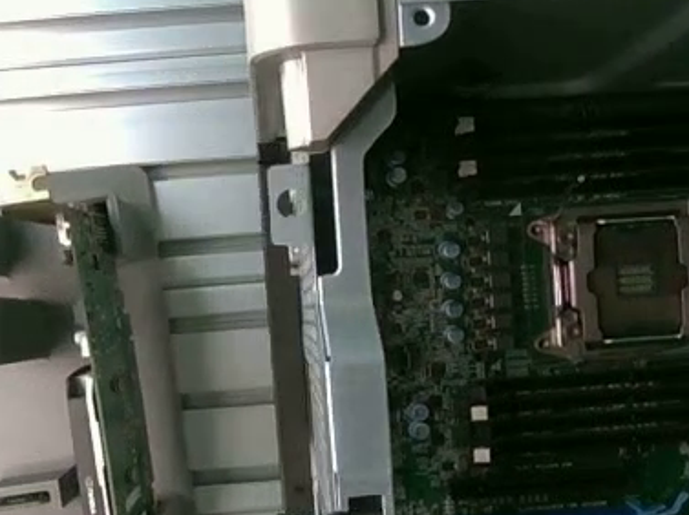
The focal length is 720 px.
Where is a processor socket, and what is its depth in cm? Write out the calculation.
Pixel: (636, 278)
Endpoints: (626, 205), (638, 345)
Span in the image = sqrt((638 - 626)^2 + (345 - 205)^2) = 141 px
True span ≈ 6.9 cm
Distance from the camera = focal length * true span / span in the image = 720 * 6.9 / 141 = 35.2 cm
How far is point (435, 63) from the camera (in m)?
0.291
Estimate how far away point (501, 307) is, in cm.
34.7
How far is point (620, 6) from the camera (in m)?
0.231
